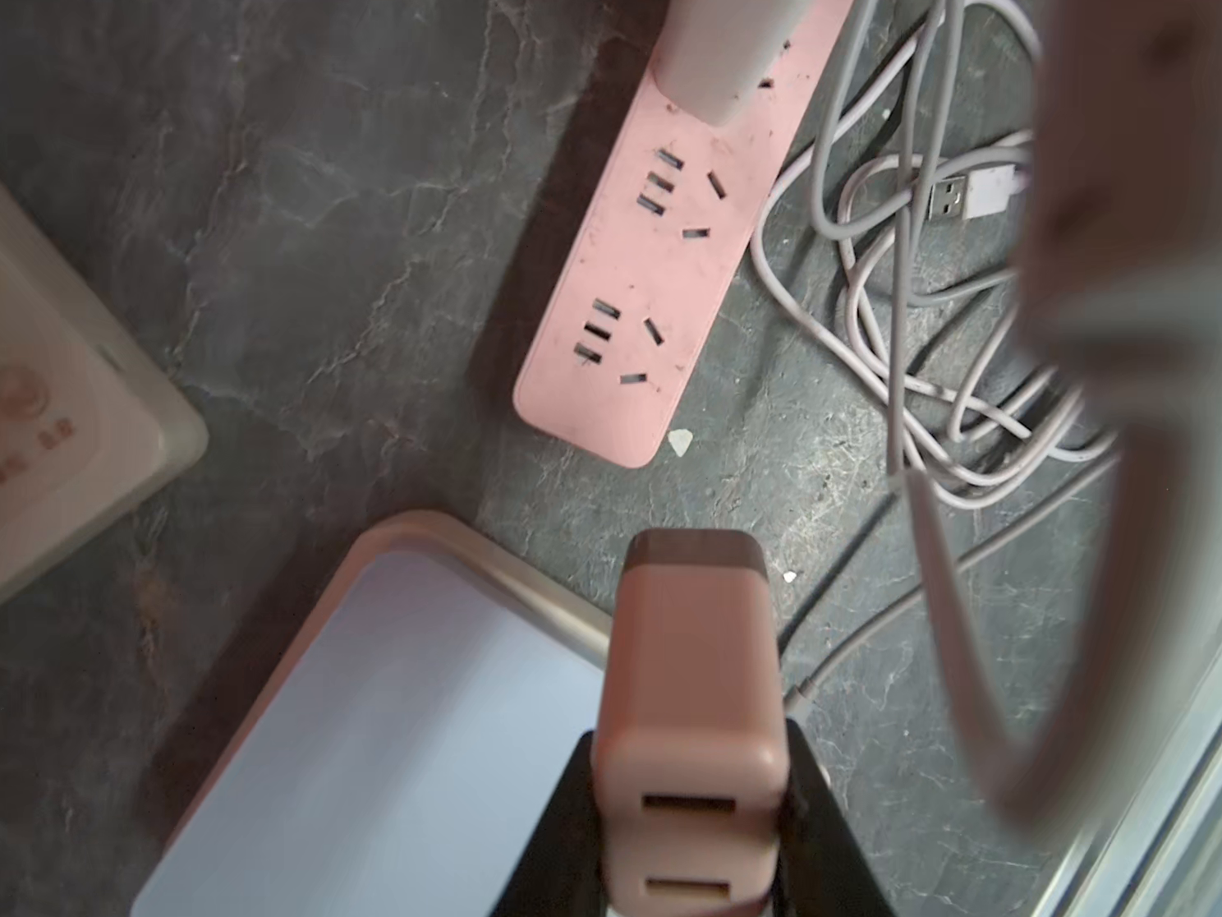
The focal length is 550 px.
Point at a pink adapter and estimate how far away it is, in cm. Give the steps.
Location: (691, 700)
Endpoints: (595, 732), (787, 732)
Apparent size = 787 - 595 = 192 px
Physical size ≈ 2.5 cm
Depth = focal length × physical size / apparent size = 550 × 2.5 / 192 = 7.2 cm
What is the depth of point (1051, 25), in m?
0.187
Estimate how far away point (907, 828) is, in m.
0.228
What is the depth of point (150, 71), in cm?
15.2
